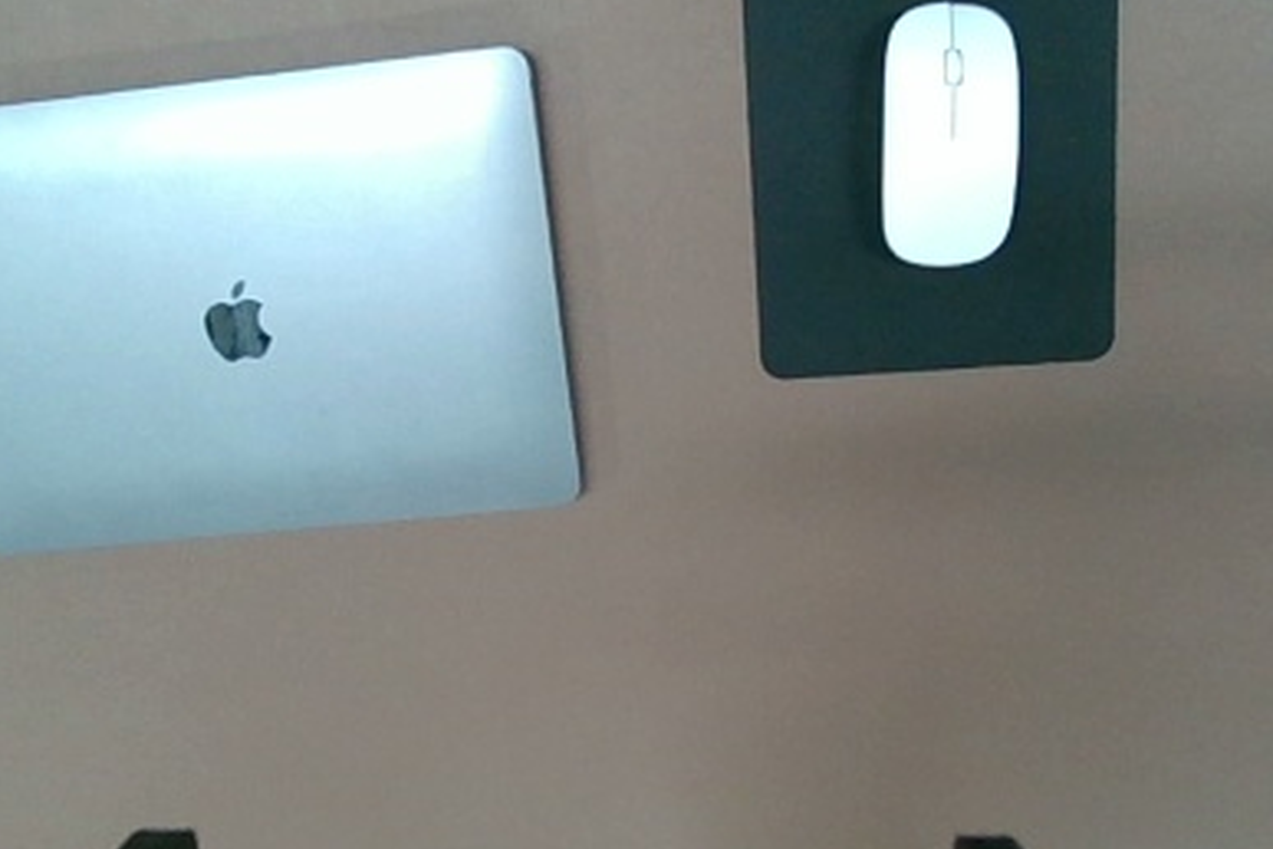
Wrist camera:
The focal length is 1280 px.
1. A person stands opposite the camera, facing it. Is 'reach right from the silver laptop' the right advice for getting the mouse?
A. yes
B. no
B
2. Would the mouse slide through a gap that the silver laptop only barely fits through?
A. yes
B. no
A
3. If the robot visits the silver laptop first and then the mouse, which way does it travel between them, left or right?
A. left
B. right
B
4. Reading the photo as a north-up map, which of the silver laptop or the mouse would you reach first when walking in from its northern edge?
A. the mouse
B. the silver laptop
A
5. If your backpack had only a little room left, which would be easier to squeeze in: the silver laptop or the mouse?
A. the mouse
B. the silver laptop
A
